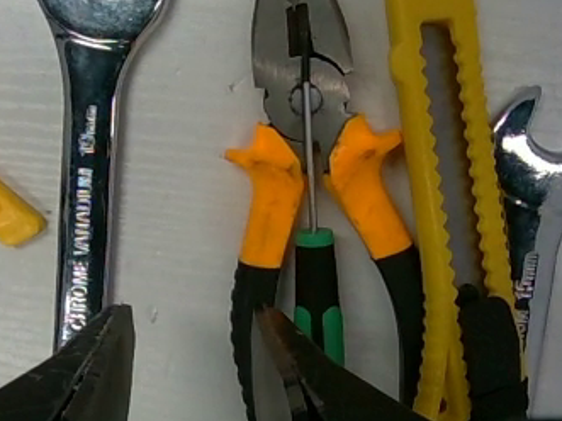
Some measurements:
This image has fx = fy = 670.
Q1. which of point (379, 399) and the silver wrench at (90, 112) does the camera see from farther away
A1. silver wrench at (90, 112)

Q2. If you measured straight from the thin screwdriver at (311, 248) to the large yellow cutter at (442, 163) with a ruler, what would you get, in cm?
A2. 4

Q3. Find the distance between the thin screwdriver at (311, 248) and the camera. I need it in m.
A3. 0.18

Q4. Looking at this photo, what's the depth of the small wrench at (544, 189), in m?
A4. 0.18

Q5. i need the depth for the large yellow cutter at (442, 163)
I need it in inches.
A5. 7

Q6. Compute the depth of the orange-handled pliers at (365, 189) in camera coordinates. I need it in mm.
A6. 174

